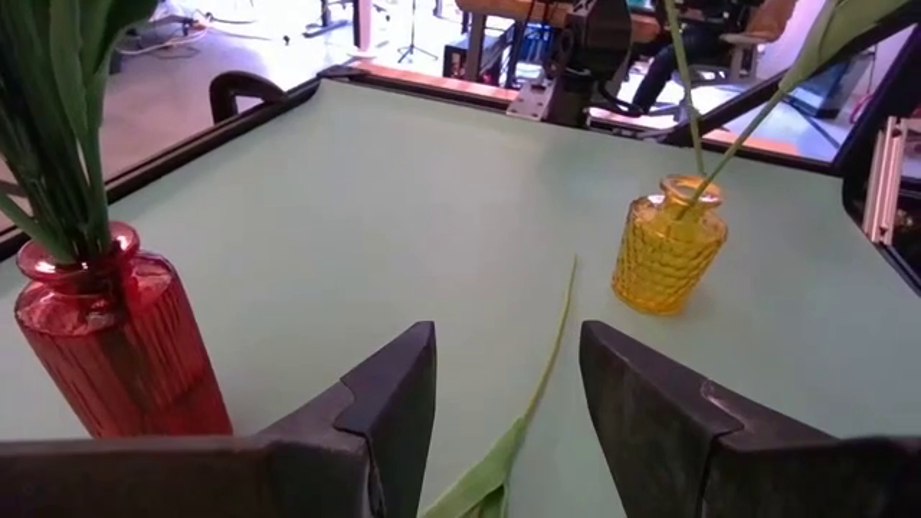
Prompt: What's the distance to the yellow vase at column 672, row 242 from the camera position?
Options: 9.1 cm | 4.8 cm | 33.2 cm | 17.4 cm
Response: 33.2 cm

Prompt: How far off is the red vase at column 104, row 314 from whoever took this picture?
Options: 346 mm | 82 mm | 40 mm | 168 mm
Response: 168 mm

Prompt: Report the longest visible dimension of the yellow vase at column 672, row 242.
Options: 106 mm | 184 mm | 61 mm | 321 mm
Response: 106 mm

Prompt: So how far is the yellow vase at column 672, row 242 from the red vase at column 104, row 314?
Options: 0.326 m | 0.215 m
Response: 0.326 m

